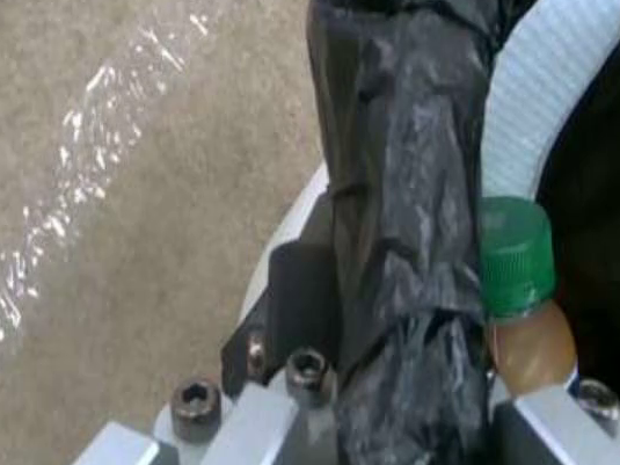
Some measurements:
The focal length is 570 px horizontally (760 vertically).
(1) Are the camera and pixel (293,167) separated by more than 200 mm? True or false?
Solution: True.
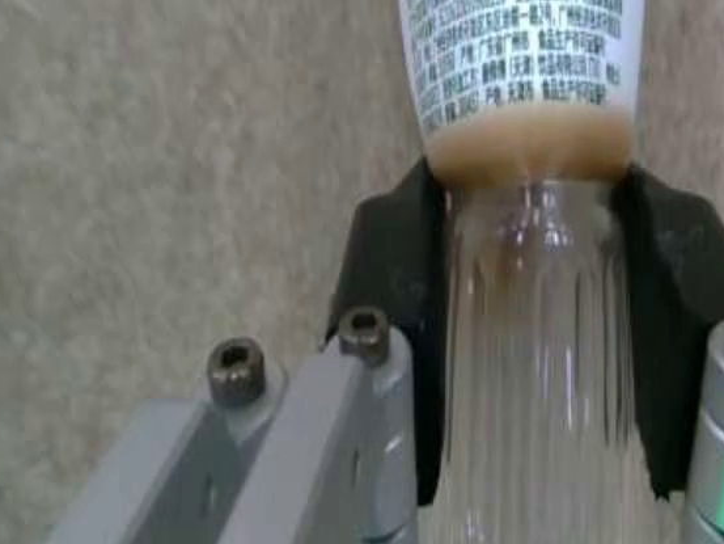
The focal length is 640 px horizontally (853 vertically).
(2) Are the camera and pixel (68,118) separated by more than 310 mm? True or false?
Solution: False.
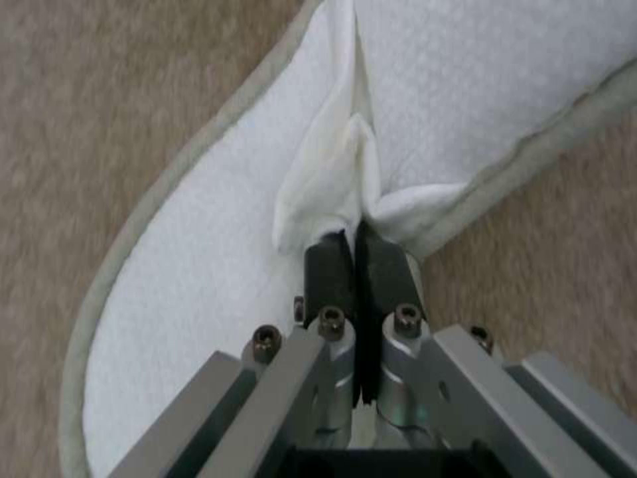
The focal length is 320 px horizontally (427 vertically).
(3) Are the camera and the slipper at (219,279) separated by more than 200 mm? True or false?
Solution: False.
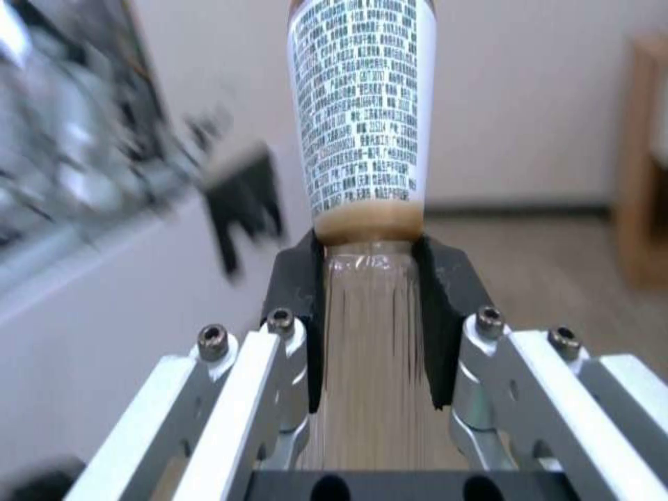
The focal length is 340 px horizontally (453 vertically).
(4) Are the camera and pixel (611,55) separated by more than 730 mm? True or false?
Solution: True.
